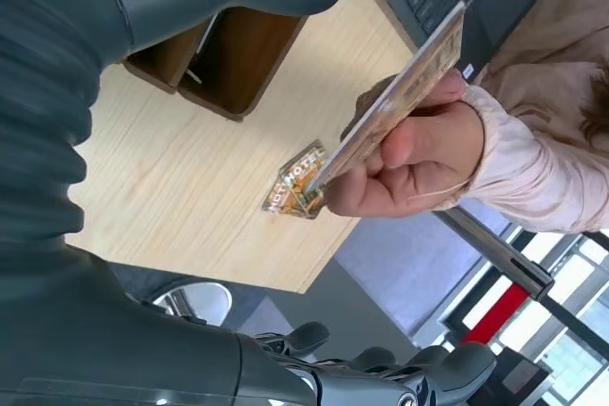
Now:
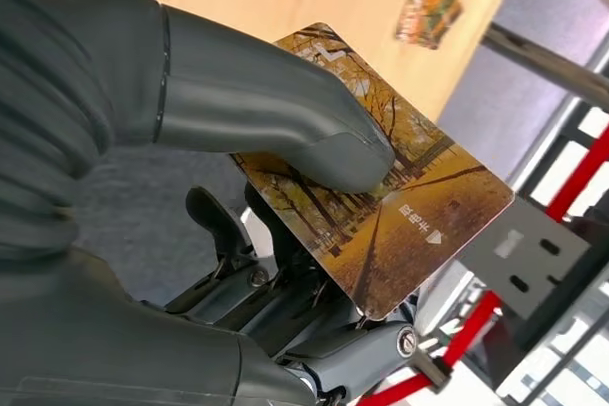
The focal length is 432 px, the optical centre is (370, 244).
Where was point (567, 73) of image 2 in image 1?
[476, 233]
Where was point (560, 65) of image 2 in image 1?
[471, 225]
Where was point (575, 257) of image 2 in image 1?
out of view
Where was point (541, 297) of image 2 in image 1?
out of view
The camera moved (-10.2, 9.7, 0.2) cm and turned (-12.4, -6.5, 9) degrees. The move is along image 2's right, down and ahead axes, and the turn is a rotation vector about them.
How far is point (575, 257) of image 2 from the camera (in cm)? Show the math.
In image 1: out of view, so can't triangulate
Depth ≈ 84.6 cm
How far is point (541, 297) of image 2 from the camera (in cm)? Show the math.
In image 1: out of view, so can't triangulate
Depth ≈ 86.2 cm
